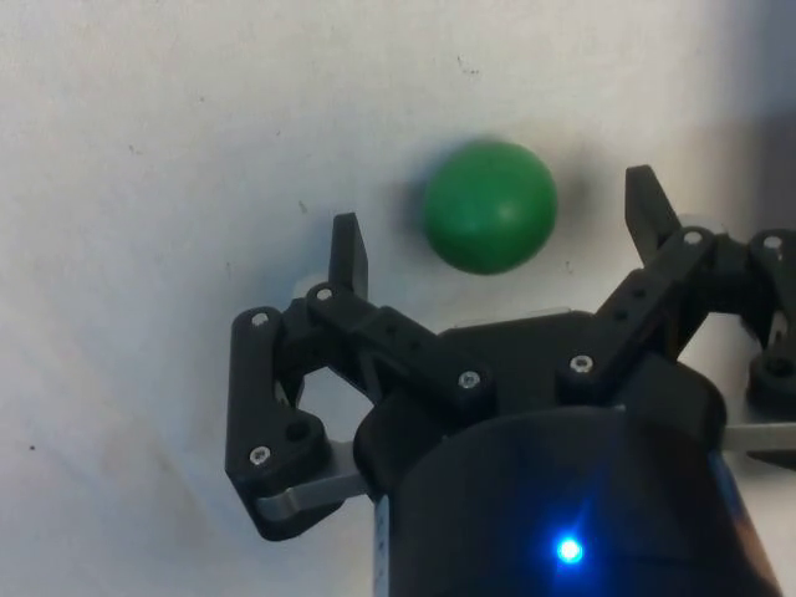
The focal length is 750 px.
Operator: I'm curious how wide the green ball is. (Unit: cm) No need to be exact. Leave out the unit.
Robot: 4
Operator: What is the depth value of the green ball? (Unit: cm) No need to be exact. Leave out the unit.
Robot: 23
